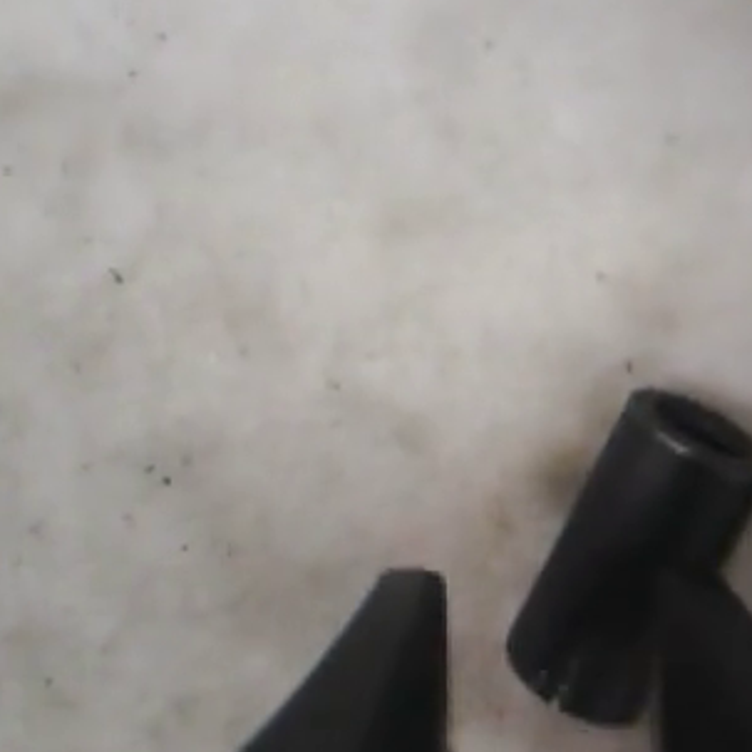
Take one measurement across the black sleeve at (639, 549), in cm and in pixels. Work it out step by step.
True span ≈ 3.7 cm
Edges: (555, 704), (716, 410)
Apparent span = √((716 − 555)² + (704 − 410)²) = 335 px
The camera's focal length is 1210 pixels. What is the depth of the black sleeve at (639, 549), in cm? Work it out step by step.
Distance = focal length × true span ÷ apparent span = 1210 × 3.7 ÷ 335 = 13.4 cm
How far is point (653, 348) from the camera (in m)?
0.14
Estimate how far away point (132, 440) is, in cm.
15.0
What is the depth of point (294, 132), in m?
0.14
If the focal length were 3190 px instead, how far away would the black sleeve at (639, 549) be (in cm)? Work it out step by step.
Distance = focal length × true span ÷ apparent span = 3190 × 3.7 ÷ 335 = 35.2 cm
